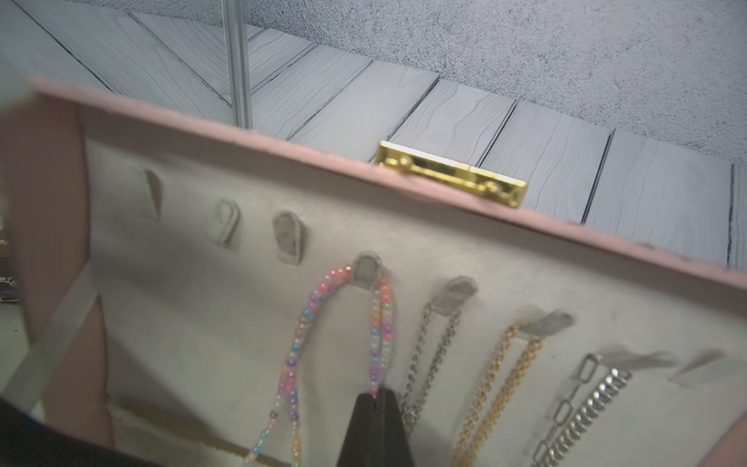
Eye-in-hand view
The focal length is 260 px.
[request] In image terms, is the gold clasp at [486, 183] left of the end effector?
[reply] no
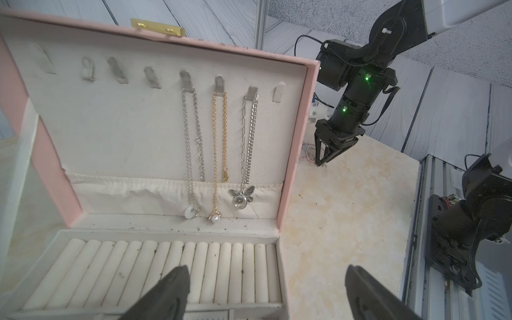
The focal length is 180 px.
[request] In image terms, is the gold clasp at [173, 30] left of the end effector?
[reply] yes
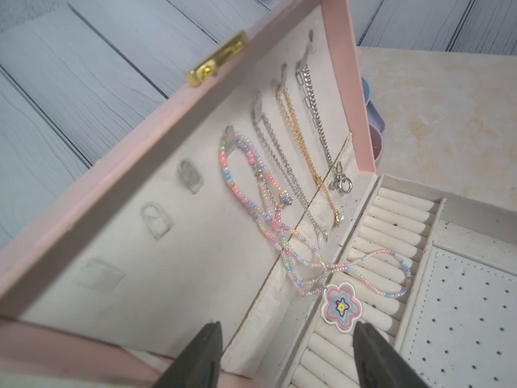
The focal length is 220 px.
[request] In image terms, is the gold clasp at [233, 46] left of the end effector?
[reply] yes
